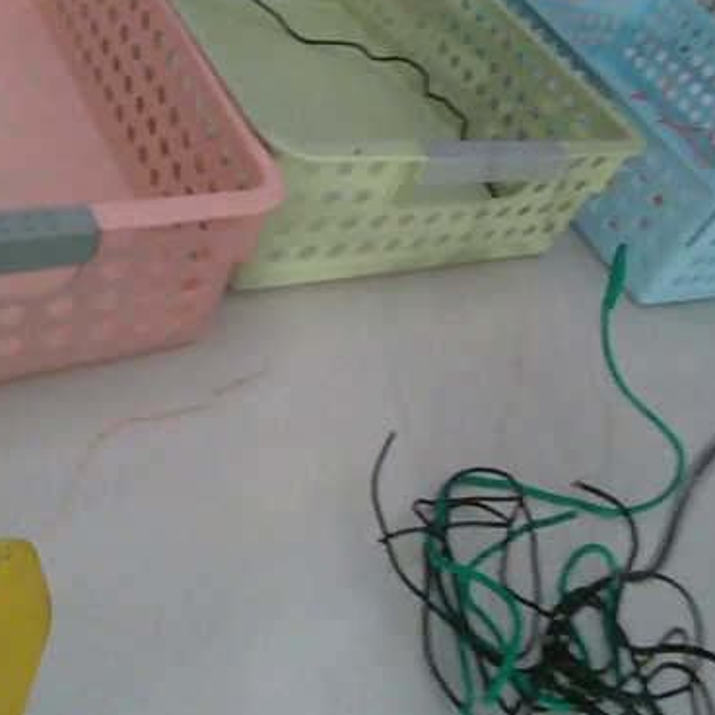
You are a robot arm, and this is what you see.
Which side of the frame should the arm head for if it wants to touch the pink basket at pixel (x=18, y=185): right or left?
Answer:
left
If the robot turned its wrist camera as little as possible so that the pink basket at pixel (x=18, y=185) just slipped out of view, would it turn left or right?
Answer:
right
